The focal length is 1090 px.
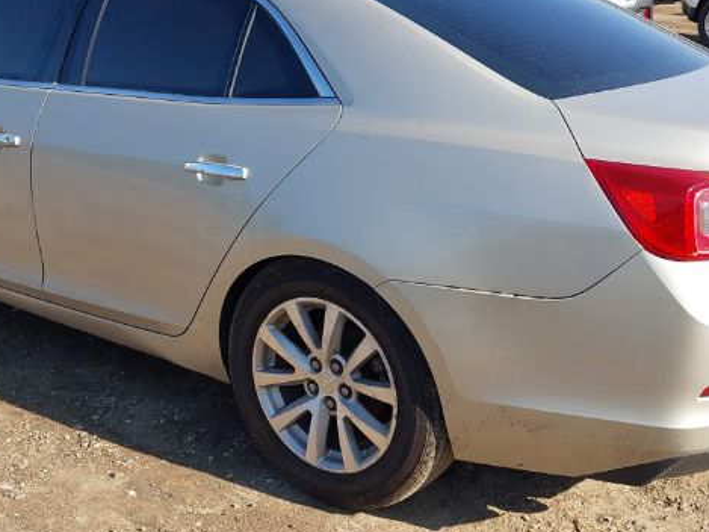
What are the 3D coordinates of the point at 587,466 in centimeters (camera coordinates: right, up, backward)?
(63, -54, -295)

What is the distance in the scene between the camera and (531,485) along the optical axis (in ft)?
11.7

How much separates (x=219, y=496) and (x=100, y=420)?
70 centimetres

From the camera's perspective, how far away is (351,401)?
3255mm

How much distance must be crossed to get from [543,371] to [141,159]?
1.50m

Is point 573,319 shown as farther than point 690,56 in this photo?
No

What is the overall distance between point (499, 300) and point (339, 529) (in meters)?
0.93

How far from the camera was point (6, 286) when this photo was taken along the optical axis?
4.17m

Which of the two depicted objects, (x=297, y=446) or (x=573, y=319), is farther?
(x=297, y=446)

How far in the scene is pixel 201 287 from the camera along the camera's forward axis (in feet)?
11.4

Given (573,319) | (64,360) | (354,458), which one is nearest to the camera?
(573,319)

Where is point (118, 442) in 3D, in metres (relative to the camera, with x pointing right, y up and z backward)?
(-0.82, -0.61, -3.76)

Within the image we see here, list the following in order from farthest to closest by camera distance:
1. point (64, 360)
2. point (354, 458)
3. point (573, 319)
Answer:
1. point (64, 360)
2. point (354, 458)
3. point (573, 319)

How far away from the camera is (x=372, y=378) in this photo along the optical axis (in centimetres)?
322

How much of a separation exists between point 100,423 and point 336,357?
1121mm

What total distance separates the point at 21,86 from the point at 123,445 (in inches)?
54.0

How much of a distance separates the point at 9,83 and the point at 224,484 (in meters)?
1.72

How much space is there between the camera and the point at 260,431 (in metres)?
3.49

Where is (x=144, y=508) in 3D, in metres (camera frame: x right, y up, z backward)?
(-0.65, -0.75, -3.36)

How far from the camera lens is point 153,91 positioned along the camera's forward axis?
364cm

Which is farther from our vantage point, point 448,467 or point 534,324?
point 448,467

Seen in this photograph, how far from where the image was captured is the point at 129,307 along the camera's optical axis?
3.75m

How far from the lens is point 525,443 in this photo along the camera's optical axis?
117 inches
